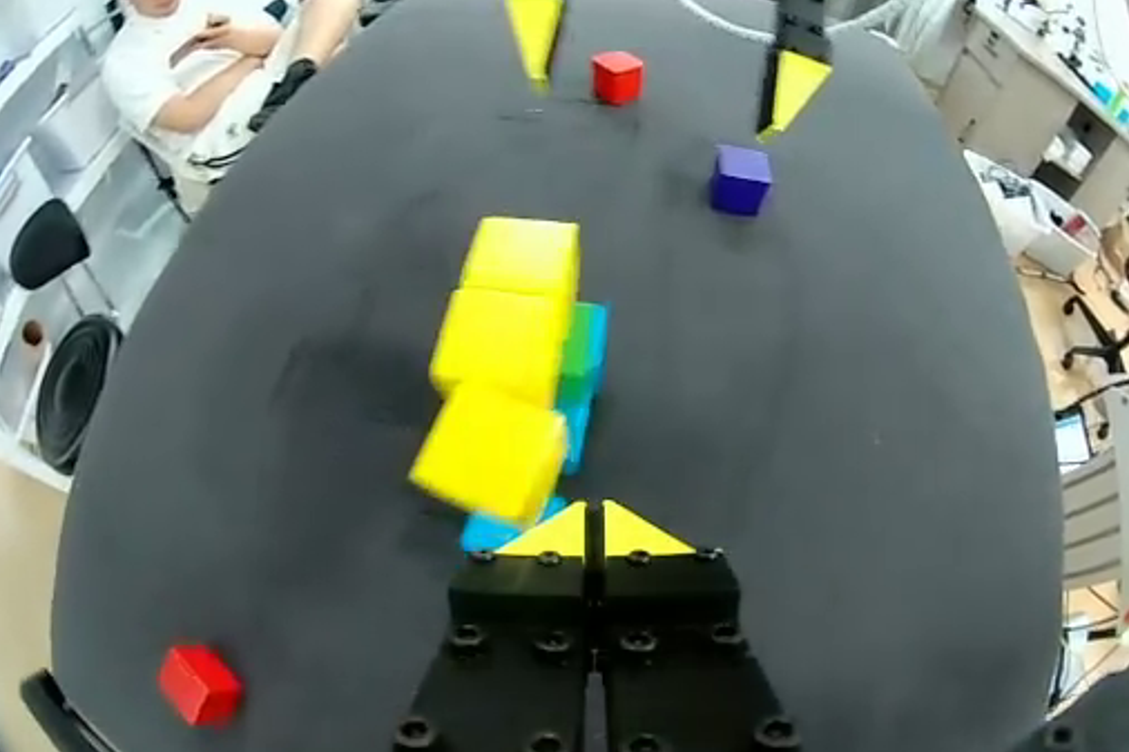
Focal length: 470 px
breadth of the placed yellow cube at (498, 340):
3.7 centimeters
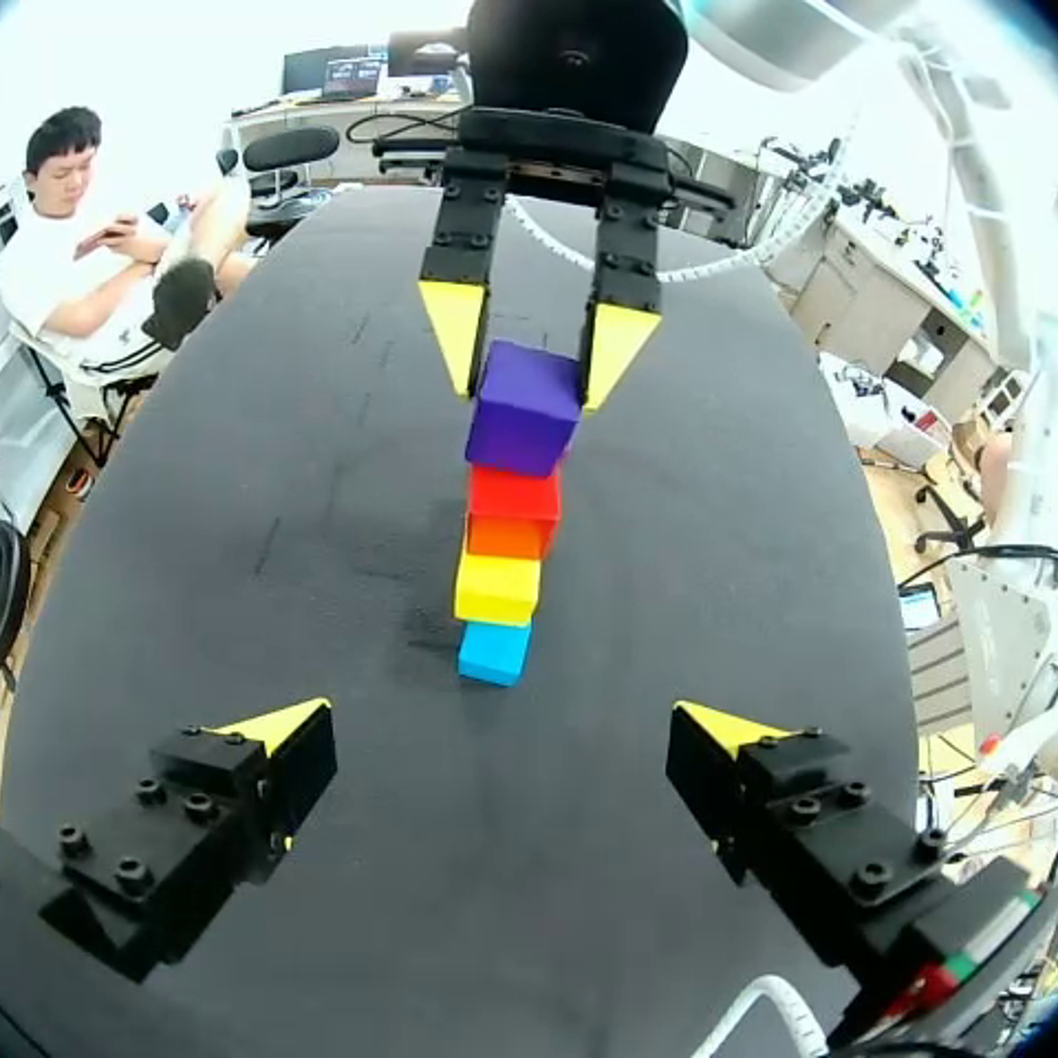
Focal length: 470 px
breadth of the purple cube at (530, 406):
3.1 centimeters
